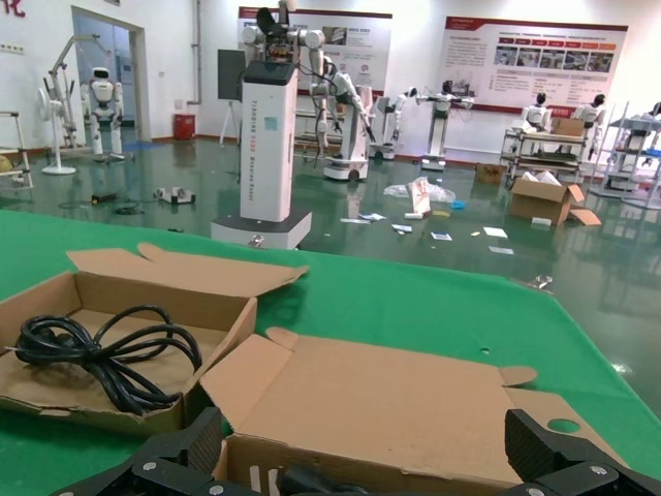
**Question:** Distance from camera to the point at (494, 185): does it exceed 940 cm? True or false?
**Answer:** false

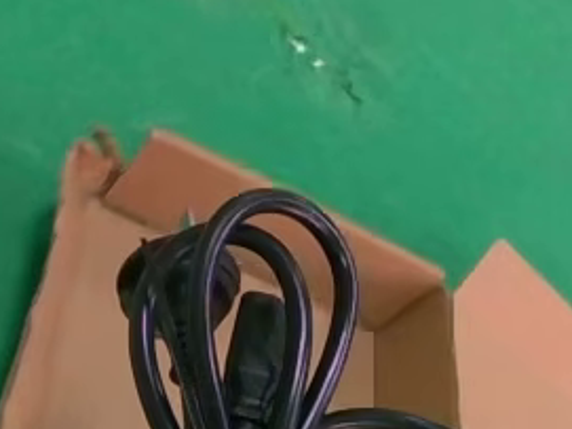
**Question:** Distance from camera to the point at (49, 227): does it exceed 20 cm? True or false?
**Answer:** true

